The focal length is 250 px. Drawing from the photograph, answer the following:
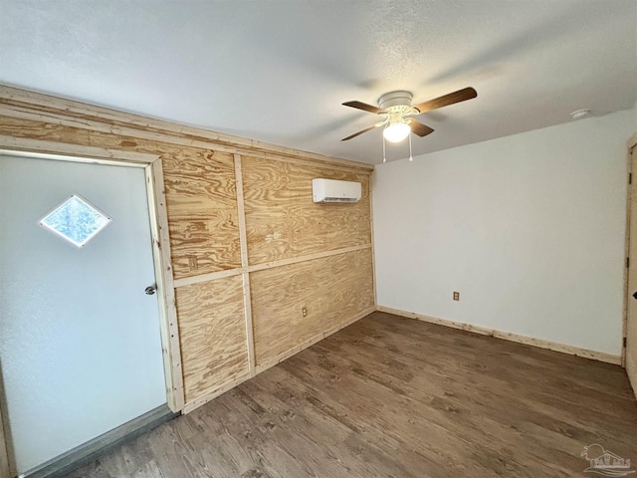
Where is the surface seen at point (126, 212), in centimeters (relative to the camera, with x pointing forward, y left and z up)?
(194, 147, 20)

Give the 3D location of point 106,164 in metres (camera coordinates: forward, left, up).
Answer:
(1.84, 1.54, 0.54)

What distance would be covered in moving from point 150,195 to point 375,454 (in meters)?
2.45

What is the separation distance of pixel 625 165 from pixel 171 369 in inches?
171

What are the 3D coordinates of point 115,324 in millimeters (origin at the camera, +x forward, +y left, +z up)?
(1891, 1511, -635)

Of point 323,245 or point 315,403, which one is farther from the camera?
point 323,245

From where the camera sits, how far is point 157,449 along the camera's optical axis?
1.79m

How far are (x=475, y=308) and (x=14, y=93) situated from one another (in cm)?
448

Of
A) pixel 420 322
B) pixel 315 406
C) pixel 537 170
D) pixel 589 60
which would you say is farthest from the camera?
pixel 420 322

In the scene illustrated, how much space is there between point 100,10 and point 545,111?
302cm

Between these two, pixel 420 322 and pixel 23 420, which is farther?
pixel 420 322

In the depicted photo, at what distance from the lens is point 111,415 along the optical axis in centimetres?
189

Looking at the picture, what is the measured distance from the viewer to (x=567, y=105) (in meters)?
2.06

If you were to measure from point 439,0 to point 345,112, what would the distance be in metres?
1.01

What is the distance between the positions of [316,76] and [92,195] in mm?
1746

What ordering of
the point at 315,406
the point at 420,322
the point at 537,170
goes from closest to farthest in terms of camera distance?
the point at 315,406
the point at 537,170
the point at 420,322

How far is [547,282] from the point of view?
9.06 feet

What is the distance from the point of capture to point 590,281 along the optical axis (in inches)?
100.0

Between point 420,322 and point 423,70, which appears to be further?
point 420,322

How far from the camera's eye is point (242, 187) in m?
2.49

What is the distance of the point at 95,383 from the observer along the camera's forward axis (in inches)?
71.4

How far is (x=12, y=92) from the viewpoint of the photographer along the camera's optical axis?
4.52 feet

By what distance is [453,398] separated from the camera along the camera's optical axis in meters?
2.12
